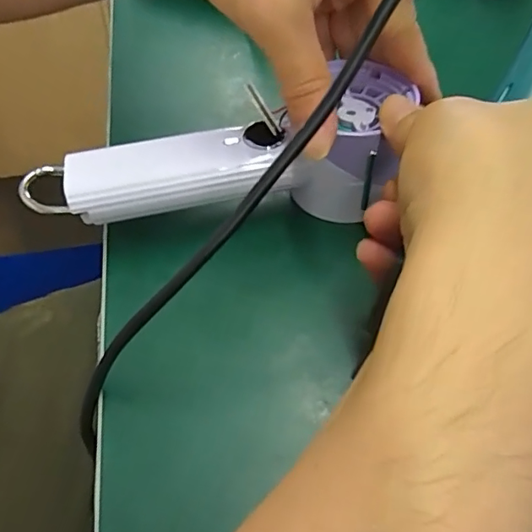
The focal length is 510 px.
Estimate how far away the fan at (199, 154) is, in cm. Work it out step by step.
Edges: (32, 210), (419, 91)
Actual size ~ 20.4 cm
Size in pixels = sqrt((419 - 32)**2 + (210 - 91)**2) = 405 px
Depth = focal length * actual size / size in pixels = 510 * 20.4 / 405 = 25.7 cm
